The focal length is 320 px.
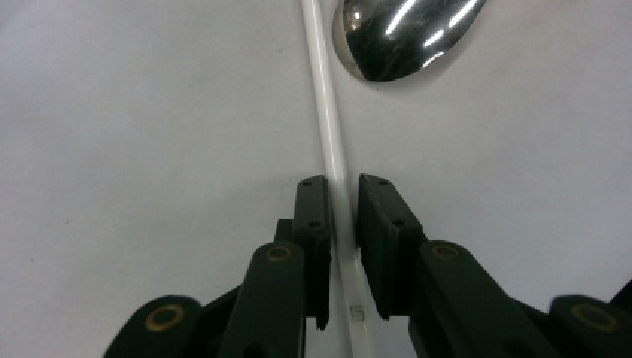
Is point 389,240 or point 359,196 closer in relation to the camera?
point 389,240

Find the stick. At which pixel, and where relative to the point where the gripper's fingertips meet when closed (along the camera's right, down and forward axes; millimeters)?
[330,134], offset (-5, -23, -4)

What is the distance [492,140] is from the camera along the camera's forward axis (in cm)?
11.1

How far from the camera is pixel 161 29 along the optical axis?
10.9cm

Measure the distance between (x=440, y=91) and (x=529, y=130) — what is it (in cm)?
3.4

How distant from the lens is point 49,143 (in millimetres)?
108

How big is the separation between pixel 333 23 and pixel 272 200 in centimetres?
6.4

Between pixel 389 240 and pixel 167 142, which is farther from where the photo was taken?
pixel 167 142

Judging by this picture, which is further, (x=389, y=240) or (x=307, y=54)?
(x=307, y=54)

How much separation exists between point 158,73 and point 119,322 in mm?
86

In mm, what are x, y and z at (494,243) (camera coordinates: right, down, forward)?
(62, 22, 112)

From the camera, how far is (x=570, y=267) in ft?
0.369

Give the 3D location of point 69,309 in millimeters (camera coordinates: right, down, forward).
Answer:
(-84, 44, 109)

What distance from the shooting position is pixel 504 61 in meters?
0.111

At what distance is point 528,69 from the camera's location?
0.111 m

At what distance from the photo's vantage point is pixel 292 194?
0.363 feet

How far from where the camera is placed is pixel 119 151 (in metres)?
0.109

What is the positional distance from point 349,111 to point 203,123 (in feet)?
0.163
